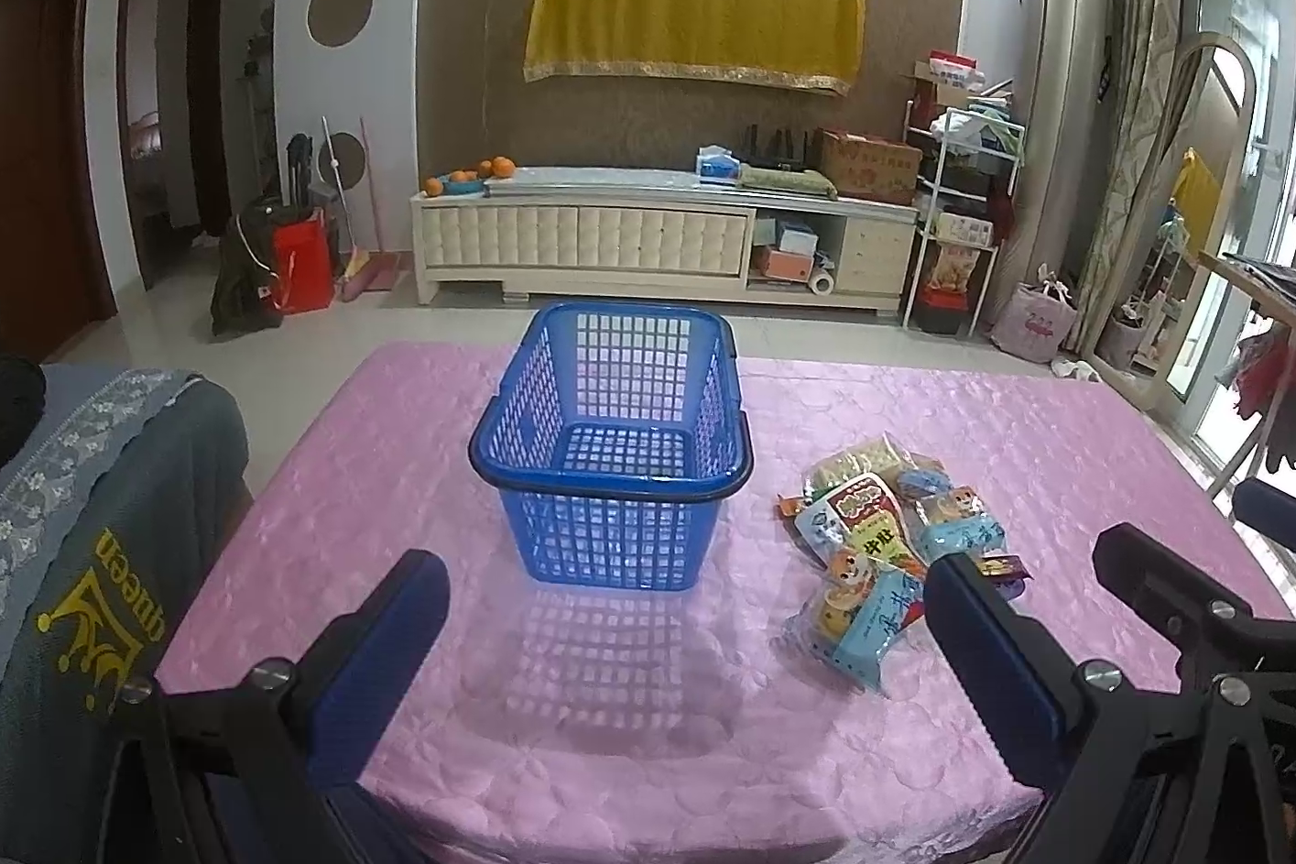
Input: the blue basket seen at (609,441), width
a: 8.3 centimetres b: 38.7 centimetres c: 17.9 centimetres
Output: c
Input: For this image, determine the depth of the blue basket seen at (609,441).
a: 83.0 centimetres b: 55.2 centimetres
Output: b
